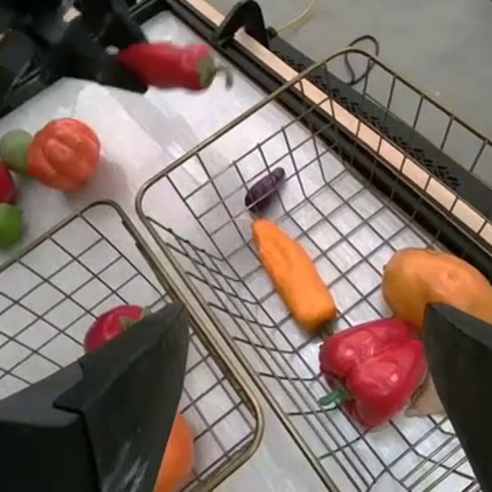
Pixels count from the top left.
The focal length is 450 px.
Input: From the camera's view, does putting your hand on the right side of the lumpy red pepper @ (372,369) and pushing move the lumpy red pepper @ (372,369) toward the tapered orange carrot @ (293,278)?
Output: Yes
Input: If y coordinates were measured upward from the bottom edge of the photo, which of the lumpy red pepper @ (372,369) or the tapered orange carrot @ (293,278) would have the larger y?
Output: The tapered orange carrot
Input: Stitching this image onto the left end of a panorama, would the lumpy red pepper @ (372,369) sit nearer the stitch line than the far edge?
Output: Yes
Input: Reading the photo row by row from the bottom, which of the lumpy red pepper @ (372,369) or the tapered orange carrot @ (293,278) would you reach first?
Output: The lumpy red pepper
